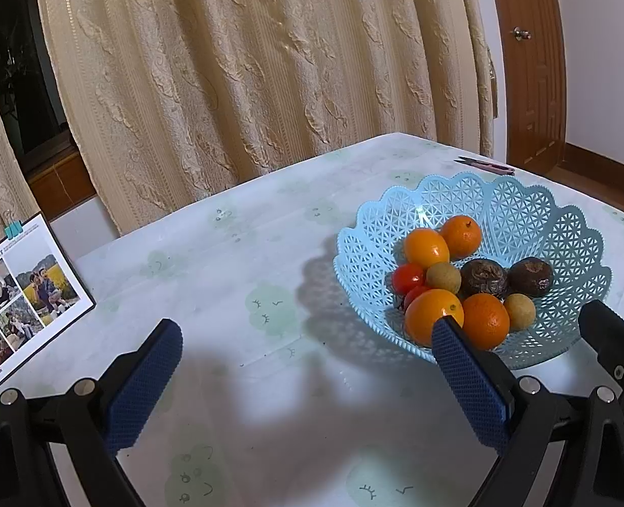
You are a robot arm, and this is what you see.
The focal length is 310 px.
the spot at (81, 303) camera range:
12.5 in
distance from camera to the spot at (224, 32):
18.0 in
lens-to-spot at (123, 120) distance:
20.5 in
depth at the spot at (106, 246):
15.7 in
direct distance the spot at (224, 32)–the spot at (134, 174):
14.0 in
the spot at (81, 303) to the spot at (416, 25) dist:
37.6 in
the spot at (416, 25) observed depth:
25.2 in
